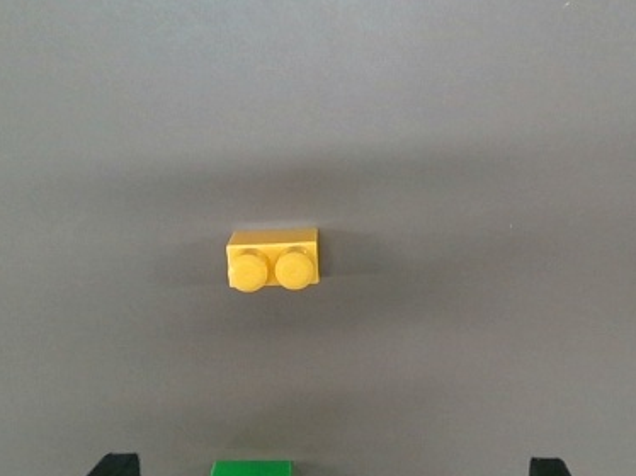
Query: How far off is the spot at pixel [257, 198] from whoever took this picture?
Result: 49.0 cm
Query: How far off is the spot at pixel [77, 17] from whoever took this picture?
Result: 45.5 cm
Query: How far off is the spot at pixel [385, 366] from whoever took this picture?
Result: 52.9 cm
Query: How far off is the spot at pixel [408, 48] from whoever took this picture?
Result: 46.0 cm
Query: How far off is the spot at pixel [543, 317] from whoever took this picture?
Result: 51.8 cm
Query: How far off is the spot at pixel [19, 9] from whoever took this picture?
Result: 45.3 cm
